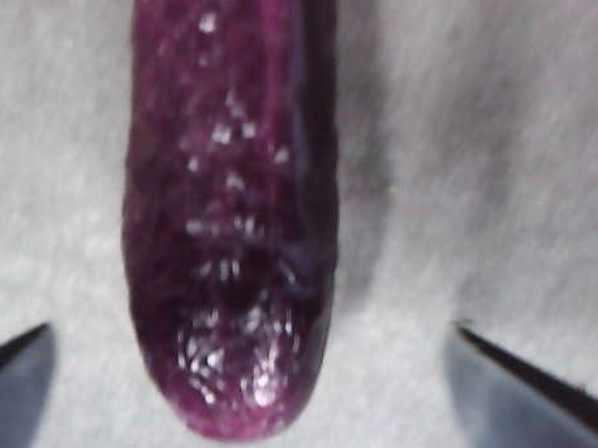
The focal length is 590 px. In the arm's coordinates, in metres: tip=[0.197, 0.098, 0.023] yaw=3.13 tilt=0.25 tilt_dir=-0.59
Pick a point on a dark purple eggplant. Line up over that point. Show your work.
Dark purple eggplant: pixel (232, 198)
Where the gripper would land: (254, 336)
Offset right in the picture ≈ -0.001 m
Offset up in the picture ≈ 0.035 m
Picture right, in the arm's axes = (cos(yaw), sin(yaw)) = (cos(3.13), sin(3.13)) = (-1.000, 0.012)
Picture up, in the arm's axes = (-sin(yaw), cos(yaw)) = (-0.012, -1.000)
Move = offset right × picture right + offset up × picture up = -0.001 × (-1.000, 0.012) + 0.035 × (-0.012, -1.000) = (0.001, -0.035) m
Target = tip + move = (0.197, 0.098) + (0.001, -0.035) = (0.198, 0.063) m
Length of the move = √(0.001² + (-0.035)²) = 0.035 m
Lined up before the move (within 0.02 m)? 0.035 ≥ 0.02, so no
